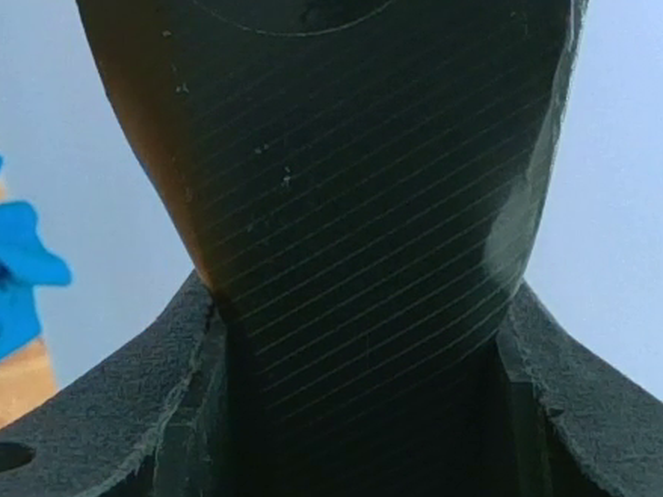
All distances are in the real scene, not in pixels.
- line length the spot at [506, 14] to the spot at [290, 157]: 2.4 centimeters
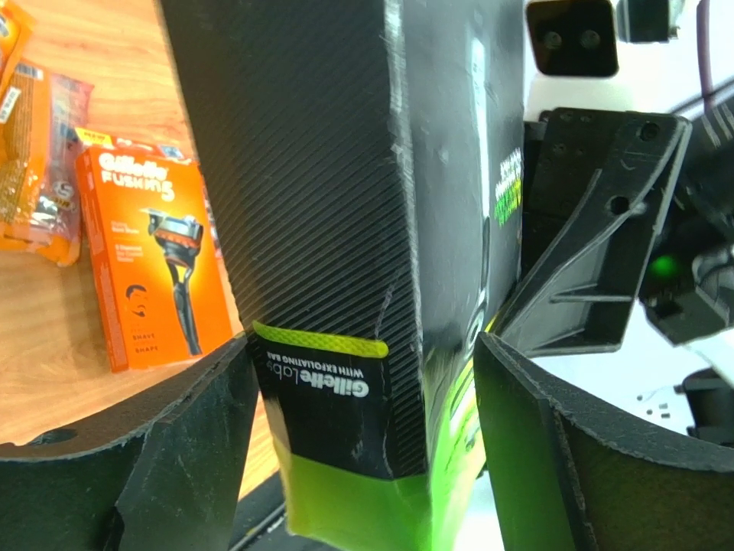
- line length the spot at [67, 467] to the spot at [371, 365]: 7.2 centimeters
